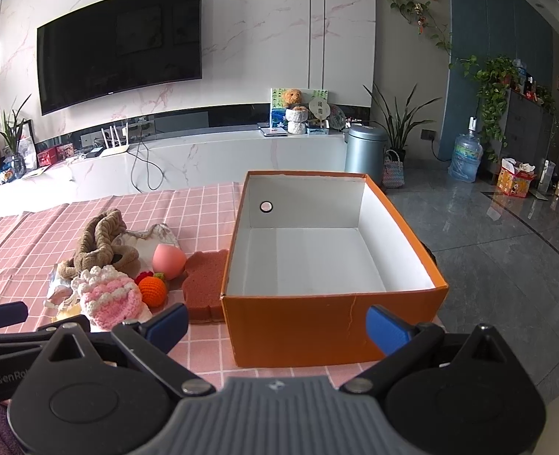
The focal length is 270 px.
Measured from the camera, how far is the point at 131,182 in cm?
155.1

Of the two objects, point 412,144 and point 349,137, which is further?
point 412,144

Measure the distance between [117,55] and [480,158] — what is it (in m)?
2.879

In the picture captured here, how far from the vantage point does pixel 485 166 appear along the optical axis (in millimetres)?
2066

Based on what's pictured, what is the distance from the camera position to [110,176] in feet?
4.897

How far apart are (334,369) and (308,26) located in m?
1.932

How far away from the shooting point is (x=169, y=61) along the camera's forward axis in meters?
1.371

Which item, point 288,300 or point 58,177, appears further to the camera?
point 58,177

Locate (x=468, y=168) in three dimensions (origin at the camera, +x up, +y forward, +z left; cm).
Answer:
(53.7, 198.3, -166.5)

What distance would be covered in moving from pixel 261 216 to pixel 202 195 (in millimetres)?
225

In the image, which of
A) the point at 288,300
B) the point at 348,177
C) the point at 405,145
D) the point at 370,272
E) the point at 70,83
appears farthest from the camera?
the point at 405,145

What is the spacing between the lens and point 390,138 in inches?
71.23

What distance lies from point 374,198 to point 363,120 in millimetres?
1683

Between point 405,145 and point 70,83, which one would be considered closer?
point 70,83

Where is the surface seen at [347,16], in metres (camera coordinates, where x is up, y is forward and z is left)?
(1.472, 1.467, -0.466)

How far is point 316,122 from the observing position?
1744mm

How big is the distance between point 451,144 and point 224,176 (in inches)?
79.25

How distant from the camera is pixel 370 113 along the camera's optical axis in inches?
74.11

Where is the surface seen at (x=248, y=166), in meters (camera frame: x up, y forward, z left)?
(0.380, 1.677, 0.190)

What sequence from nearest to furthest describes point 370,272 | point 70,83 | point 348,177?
point 370,272, point 348,177, point 70,83

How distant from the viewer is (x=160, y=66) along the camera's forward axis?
137.6 centimetres

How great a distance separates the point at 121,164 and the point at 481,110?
2956mm

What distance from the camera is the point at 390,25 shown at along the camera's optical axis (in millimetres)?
1537
